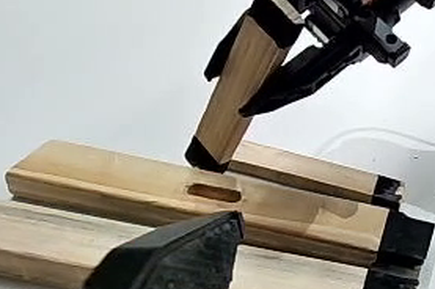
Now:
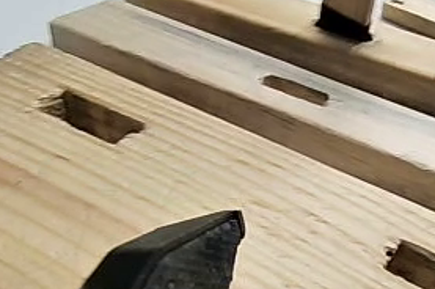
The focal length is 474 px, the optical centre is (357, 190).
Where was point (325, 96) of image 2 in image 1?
hidden
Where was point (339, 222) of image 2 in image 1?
out of view
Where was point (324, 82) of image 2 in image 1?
hidden
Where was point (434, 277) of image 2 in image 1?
out of view
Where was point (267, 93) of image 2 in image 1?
hidden
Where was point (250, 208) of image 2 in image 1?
out of view
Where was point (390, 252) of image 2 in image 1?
out of view
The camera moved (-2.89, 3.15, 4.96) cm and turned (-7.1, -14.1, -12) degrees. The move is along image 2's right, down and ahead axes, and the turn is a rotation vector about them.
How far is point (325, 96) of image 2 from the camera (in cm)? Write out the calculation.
In image 1: hidden, so can't triangulate
Depth ≈ 20.2 cm
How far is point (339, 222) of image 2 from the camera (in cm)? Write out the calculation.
In image 1: out of view, so can't triangulate
Depth ≈ 16.0 cm
